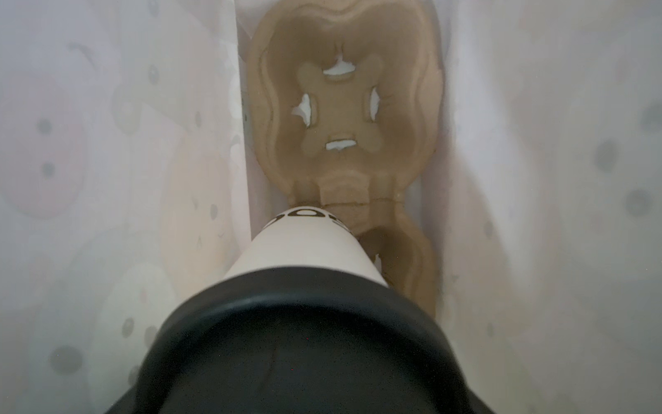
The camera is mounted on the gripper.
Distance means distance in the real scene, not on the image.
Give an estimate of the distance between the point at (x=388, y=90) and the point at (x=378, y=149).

approx. 3.0 cm

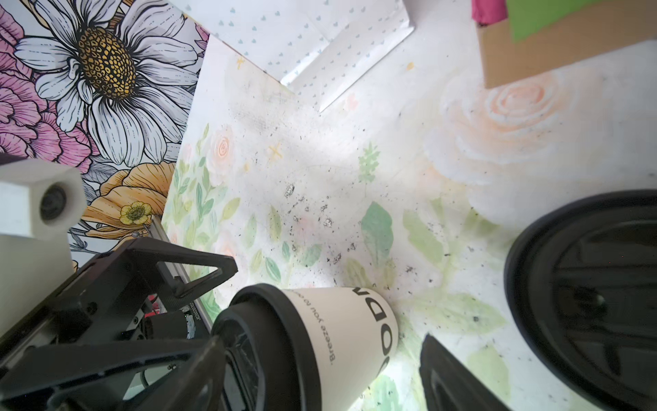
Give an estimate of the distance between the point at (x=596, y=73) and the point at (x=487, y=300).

approx. 14.0 cm

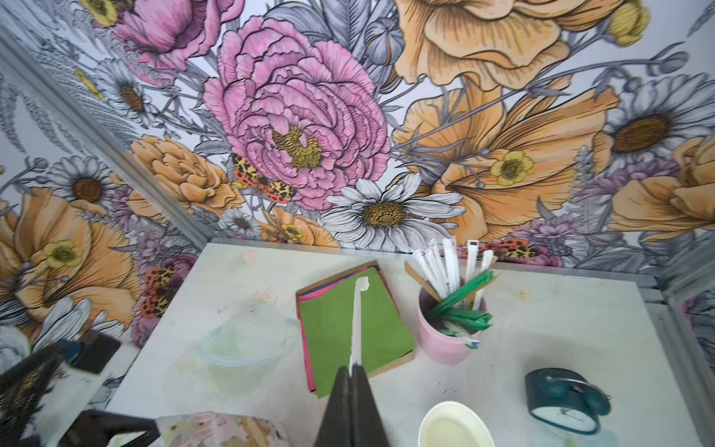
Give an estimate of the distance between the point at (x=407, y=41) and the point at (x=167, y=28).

approx. 35.8 cm

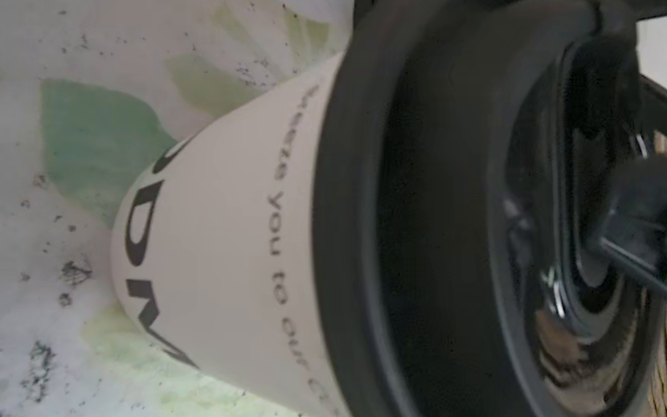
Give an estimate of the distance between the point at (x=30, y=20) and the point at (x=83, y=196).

approx. 4.1 cm

